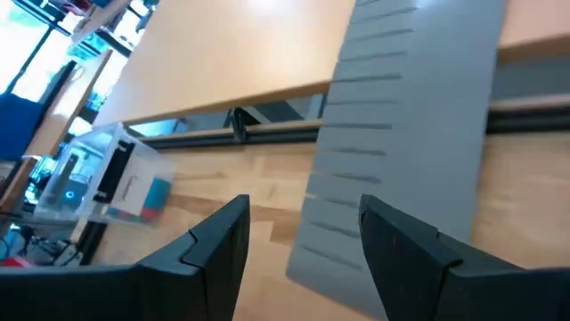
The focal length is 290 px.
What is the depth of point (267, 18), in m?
0.59
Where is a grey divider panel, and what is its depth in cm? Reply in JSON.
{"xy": [405, 116], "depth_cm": 32.7}
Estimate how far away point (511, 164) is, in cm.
27.3
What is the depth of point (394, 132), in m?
0.33
